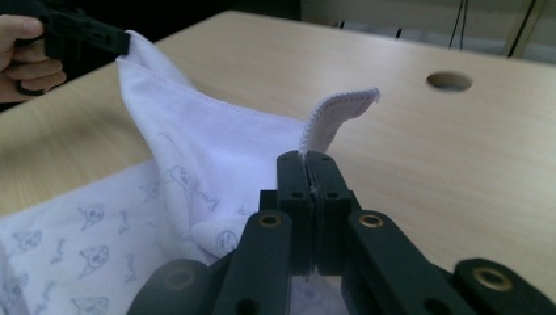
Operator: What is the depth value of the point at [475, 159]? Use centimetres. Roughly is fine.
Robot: 25 cm
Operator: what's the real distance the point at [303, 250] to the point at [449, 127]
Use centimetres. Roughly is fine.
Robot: 27 cm
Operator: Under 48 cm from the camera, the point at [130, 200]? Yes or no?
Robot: yes
